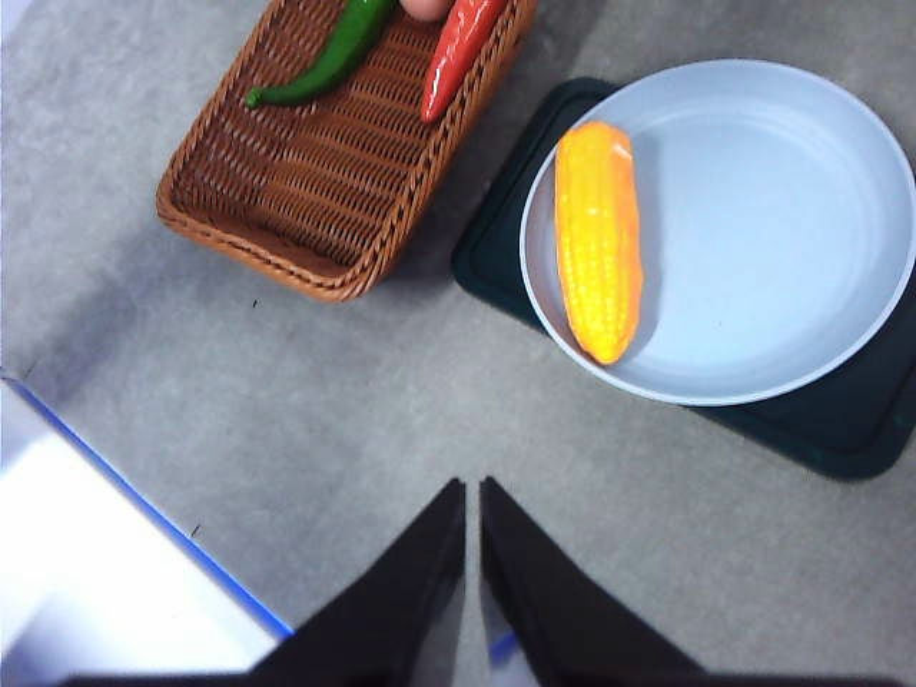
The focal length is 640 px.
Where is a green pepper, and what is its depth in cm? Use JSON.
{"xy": [367, 25], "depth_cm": 46.4}
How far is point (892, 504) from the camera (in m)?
0.304
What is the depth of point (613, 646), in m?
0.069
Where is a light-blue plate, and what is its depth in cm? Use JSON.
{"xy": [777, 189], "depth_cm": 36.1}
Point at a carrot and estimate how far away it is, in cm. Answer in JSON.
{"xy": [450, 53], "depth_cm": 40.8}
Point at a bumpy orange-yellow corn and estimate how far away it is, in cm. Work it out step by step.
Pixel: (596, 208)
Opposite edges: (591, 122), (605, 363)
Apparent size = √((605 - 591)² + (363 - 122)²) = 241 px
Physical size ≈ 13.4 cm
Distance = focal length · physical size / apparent size = 640 · 13.4 / 241 = 35.6 cm
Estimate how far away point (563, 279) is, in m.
0.357
